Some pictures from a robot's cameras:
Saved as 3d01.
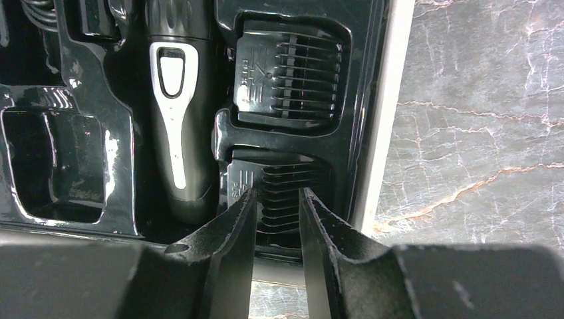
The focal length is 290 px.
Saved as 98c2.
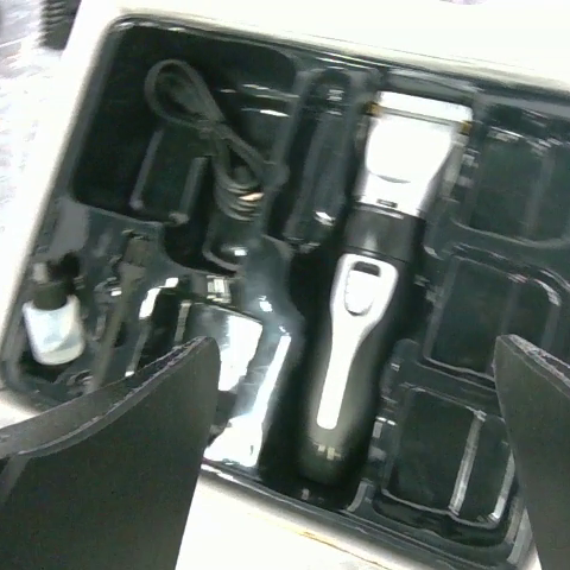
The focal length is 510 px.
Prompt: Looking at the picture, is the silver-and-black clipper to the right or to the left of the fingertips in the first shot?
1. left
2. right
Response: 1

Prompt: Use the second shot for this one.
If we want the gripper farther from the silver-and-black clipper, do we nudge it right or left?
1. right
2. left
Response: 2

